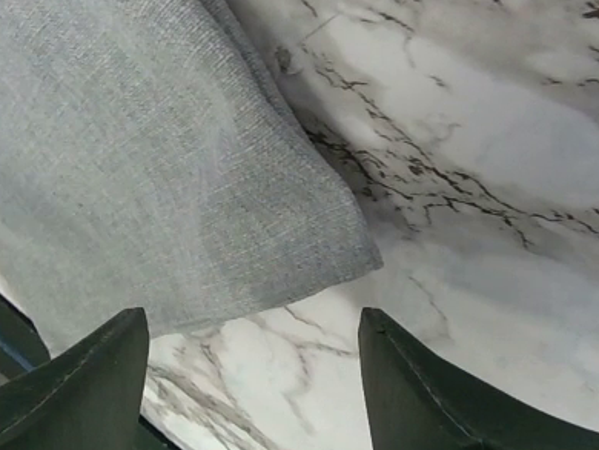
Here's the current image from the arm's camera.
Which is farther out, the surface at (120, 86) or the surface at (567, 140)? -> surface at (120, 86)
Which is farther out, the surface at (178, 142) or the surface at (62, 278)? -> surface at (62, 278)
Which is farther out, the surface at (598, 409) or the surface at (567, 244)? -> surface at (598, 409)
Guess how far the surface at (418, 57) is from the lens. Measure in cm. Round it. Leave out the unit. -> 13
